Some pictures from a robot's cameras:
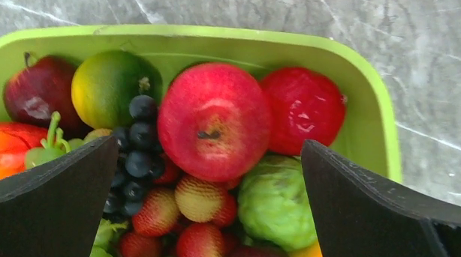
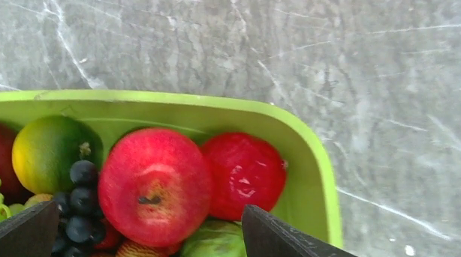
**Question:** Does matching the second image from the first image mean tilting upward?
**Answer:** yes

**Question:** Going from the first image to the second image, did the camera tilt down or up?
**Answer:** up

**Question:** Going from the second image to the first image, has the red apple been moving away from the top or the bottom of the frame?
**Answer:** the bottom

